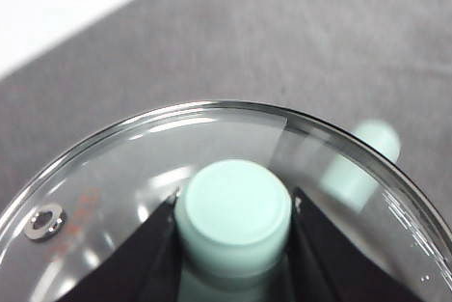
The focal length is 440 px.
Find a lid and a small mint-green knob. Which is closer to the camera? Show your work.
Lid: pixel (87, 202), depth ≈ 17.6 cm
Small mint-green knob: pixel (234, 205), depth ≈ 10.8 cm
Compare the depths: 10.8 < 17.6
Closer to the camera: small mint-green knob
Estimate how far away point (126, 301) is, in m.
0.07
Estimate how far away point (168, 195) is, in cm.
19.0
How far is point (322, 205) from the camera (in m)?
0.19
